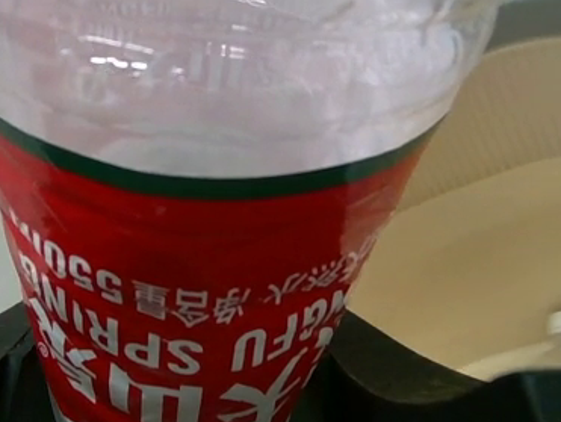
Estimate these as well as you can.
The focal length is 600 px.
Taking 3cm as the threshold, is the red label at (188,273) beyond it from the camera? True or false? True
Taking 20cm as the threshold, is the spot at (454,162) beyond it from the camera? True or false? True
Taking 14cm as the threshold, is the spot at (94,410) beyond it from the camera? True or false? False
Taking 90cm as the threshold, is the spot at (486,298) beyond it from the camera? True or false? False
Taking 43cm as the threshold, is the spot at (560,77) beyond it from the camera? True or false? False
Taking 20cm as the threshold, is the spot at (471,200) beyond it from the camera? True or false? True
